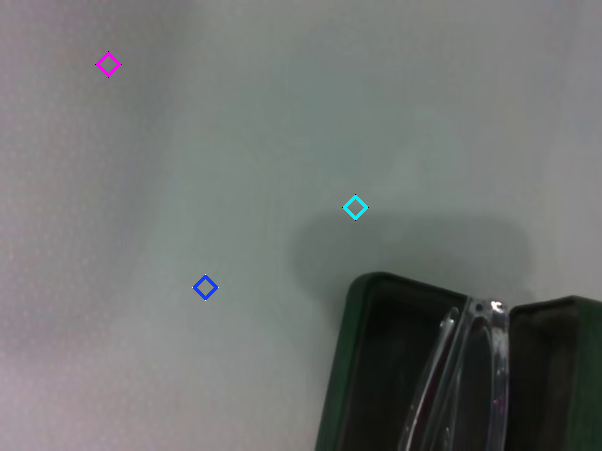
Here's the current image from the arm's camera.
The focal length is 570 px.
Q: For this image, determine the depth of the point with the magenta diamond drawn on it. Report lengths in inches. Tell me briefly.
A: Depth: 8.7 inches.
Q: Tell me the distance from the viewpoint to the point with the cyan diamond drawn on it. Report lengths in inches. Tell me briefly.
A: Somewhere near 9.6 inches.
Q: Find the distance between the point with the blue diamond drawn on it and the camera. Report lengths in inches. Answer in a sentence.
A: The camera is 8.7 inches from the point with the blue diamond drawn on it.
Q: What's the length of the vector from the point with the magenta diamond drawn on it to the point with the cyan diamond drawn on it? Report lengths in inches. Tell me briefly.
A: Looks like 4.5 inches.
